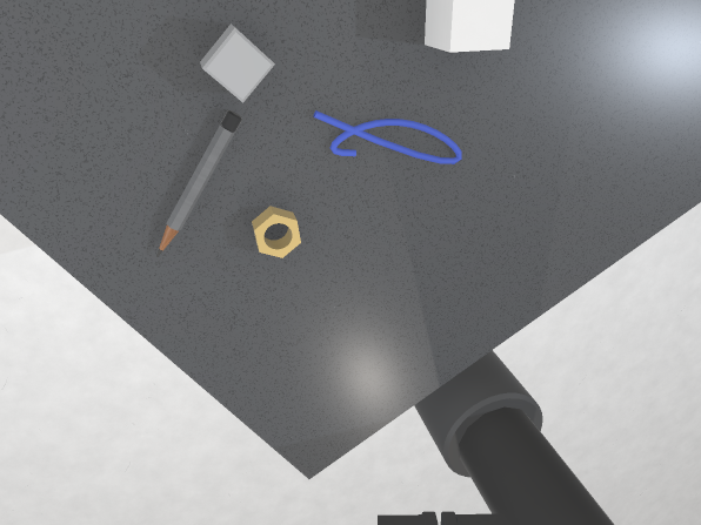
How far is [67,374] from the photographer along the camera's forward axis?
125.8cm

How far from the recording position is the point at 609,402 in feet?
5.991

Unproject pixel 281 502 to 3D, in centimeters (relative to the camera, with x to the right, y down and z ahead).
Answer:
(-19.5, 68.0, 161.9)

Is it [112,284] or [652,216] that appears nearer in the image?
[112,284]

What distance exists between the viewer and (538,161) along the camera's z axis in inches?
14.98

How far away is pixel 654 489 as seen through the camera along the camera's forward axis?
2.132 metres

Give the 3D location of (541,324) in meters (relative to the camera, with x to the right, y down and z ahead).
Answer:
(0.535, 0.174, 1.588)

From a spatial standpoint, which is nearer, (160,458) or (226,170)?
(226,170)

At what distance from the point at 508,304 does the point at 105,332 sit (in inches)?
41.15

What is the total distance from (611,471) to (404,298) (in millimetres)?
1960

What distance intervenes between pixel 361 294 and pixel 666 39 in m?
0.259

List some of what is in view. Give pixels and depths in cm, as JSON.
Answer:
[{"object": "nut", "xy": [281, 243], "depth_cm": 34.8}, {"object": "cube", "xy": [236, 64], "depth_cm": 27.8}, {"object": "pencil", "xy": [200, 176], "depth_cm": 31.5}]

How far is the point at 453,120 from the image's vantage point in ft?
1.149

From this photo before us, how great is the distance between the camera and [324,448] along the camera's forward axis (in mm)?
444

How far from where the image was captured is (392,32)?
0.316 m

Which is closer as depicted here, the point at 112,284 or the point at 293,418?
the point at 112,284

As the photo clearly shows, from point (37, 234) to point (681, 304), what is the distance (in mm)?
1831

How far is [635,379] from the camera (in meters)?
1.812
